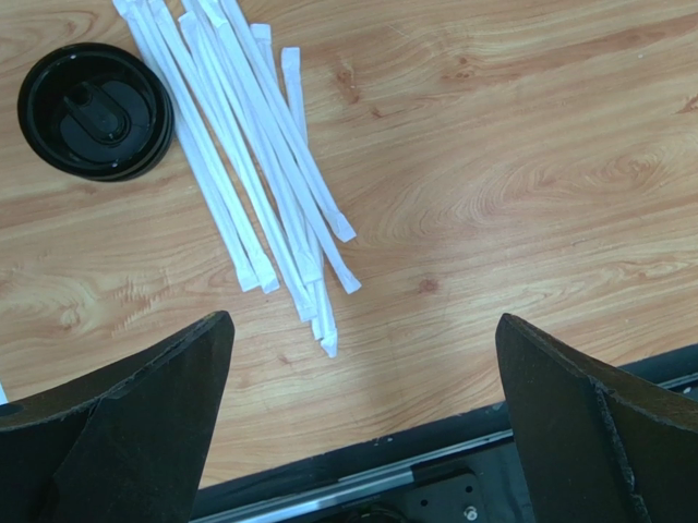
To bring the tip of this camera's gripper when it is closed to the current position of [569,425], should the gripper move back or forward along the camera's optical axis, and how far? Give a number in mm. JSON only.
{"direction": "back", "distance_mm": 55}

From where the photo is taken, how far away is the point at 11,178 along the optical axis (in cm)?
35.6

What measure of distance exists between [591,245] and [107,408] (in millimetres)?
394

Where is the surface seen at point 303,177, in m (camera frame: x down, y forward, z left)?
(-0.064, 0.359, 0.034)

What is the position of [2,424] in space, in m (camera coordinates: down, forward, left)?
(0.022, 0.064, 0.046)

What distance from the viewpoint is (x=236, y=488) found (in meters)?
0.398

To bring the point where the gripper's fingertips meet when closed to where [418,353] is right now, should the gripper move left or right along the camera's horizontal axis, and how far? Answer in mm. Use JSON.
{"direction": "right", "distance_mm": 53}

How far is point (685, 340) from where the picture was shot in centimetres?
40.2

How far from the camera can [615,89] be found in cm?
37.0

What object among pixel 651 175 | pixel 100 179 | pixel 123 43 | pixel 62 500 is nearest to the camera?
pixel 62 500

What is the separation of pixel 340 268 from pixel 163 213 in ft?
0.466

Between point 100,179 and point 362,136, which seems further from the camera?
point 362,136

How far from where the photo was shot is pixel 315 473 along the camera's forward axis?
400 millimetres

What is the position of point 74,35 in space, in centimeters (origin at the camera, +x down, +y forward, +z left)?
(-16.3, 34.5, 19.7)

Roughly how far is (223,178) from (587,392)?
1.045 ft

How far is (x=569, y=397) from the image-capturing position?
9.4 cm

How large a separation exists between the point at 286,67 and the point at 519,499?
0.411 meters

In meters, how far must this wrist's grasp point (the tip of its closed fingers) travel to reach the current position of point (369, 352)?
0.245

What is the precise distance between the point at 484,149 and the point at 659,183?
0.505ft

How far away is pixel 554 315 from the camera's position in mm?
392

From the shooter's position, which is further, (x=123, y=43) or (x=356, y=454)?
(x=356, y=454)

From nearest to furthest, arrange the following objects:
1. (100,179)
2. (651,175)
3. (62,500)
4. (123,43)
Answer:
(62,500) → (100,179) → (123,43) → (651,175)

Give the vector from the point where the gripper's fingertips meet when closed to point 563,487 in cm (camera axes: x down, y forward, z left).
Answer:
(2.8, -5.2, -4.1)

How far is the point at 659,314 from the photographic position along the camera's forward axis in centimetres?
39.7

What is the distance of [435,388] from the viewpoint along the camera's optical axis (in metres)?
0.395

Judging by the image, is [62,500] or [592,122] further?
[592,122]

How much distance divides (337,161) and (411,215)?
0.072m
